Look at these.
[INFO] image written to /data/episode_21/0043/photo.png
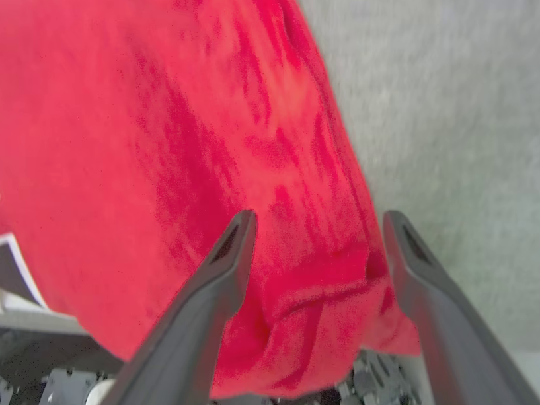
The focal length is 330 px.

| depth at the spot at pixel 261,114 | 12 centimeters |
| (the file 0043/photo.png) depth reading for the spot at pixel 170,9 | 12 centimeters |
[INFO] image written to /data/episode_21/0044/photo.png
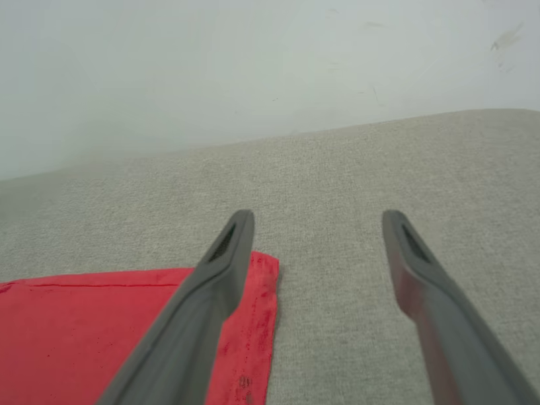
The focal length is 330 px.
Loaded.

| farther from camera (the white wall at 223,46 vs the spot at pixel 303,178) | The white wall at 223,46 |
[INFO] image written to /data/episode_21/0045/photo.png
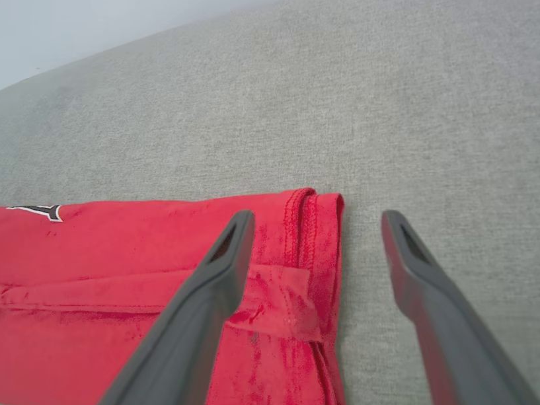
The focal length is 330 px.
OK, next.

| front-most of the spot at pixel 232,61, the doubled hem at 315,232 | The doubled hem at 315,232 |
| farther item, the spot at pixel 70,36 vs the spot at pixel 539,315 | The spot at pixel 70,36 |
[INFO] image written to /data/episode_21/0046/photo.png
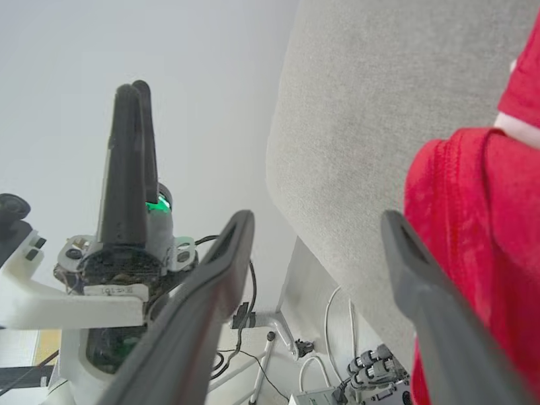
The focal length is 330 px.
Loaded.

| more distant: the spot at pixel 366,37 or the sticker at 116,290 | The spot at pixel 366,37 |
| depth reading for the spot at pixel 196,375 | 6 centimeters |
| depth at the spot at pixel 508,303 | 13 centimeters |
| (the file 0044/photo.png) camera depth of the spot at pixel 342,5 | 44 centimeters |
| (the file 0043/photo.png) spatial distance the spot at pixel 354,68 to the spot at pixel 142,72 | 8 centimeters |
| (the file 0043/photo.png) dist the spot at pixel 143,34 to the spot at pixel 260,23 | 5 centimeters |
